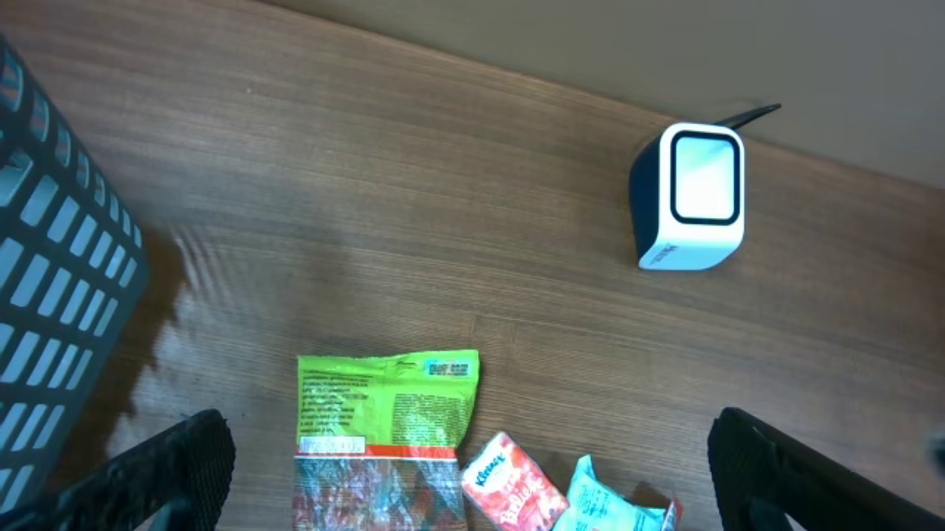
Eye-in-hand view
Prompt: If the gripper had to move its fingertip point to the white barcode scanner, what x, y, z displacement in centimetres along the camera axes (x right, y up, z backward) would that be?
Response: (19.3, 11.6, -33.4)

